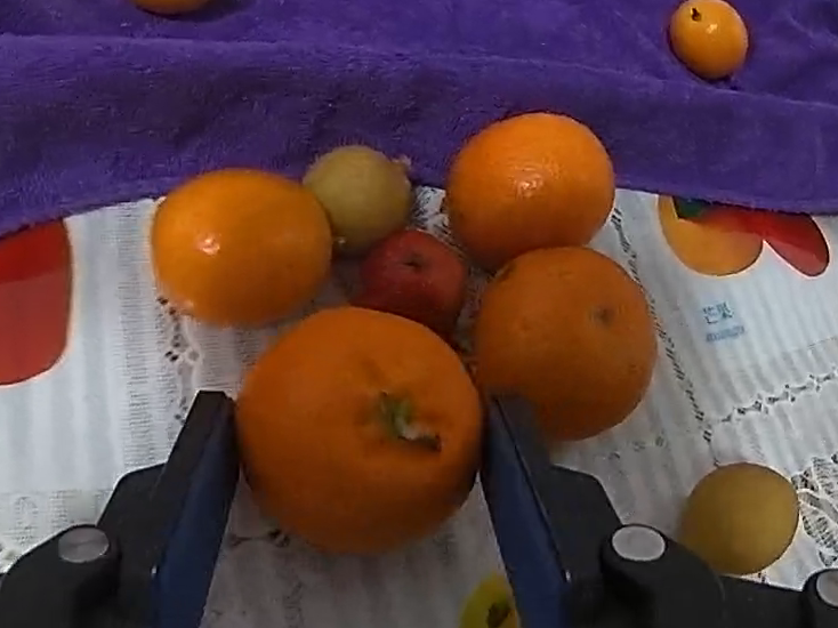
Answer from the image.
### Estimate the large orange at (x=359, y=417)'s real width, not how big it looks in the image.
Maybe 38 millimeters.

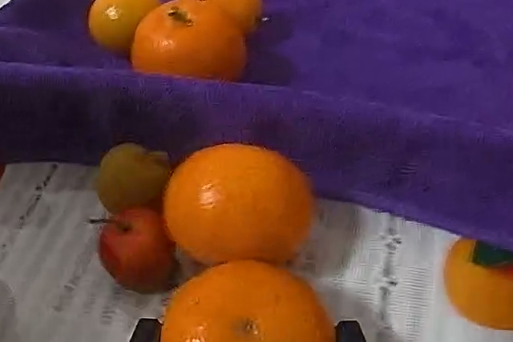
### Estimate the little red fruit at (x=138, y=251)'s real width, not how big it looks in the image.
Maybe 21 millimeters.

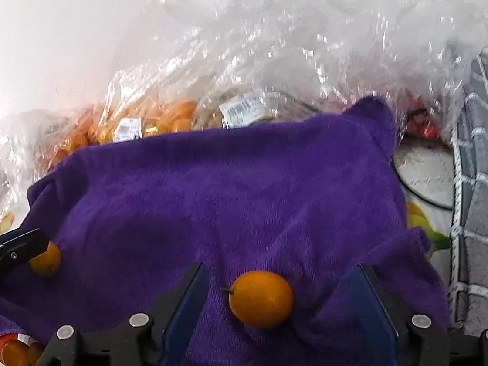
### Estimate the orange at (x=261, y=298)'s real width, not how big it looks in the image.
Maybe 33 millimeters.

